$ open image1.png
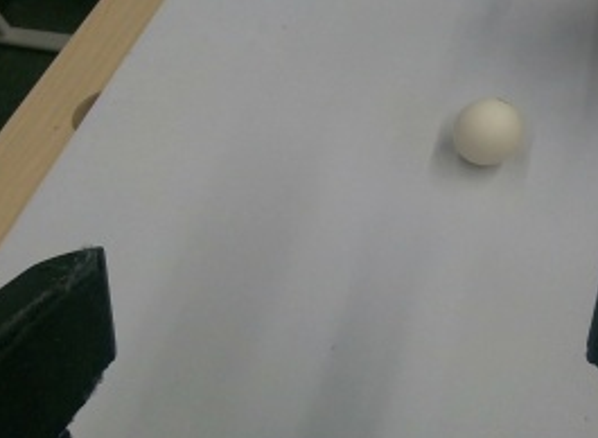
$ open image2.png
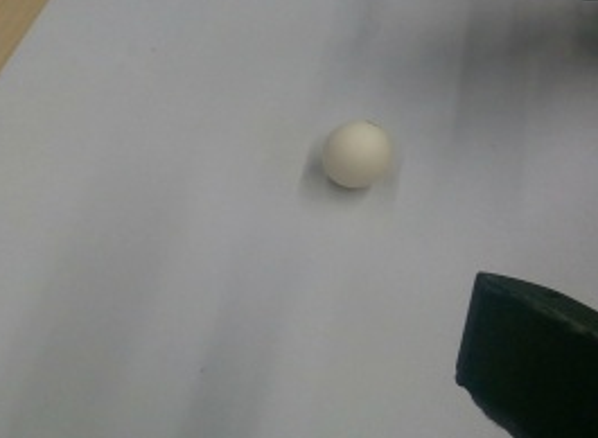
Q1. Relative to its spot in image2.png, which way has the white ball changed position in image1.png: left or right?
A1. right

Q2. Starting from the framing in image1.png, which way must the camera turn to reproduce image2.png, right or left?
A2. right

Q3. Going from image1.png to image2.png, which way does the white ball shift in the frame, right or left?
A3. left

